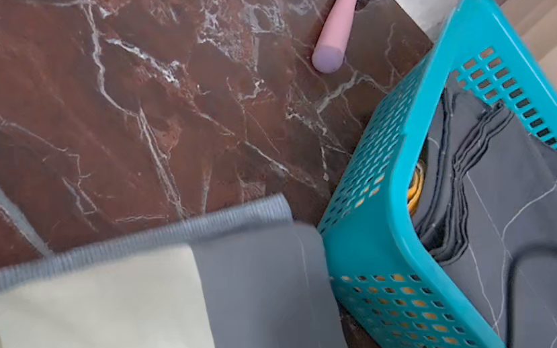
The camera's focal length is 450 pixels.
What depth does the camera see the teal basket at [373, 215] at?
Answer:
27.0 cm.
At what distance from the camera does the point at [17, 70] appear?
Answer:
23.6 cm.
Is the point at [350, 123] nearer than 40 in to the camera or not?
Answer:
Yes.
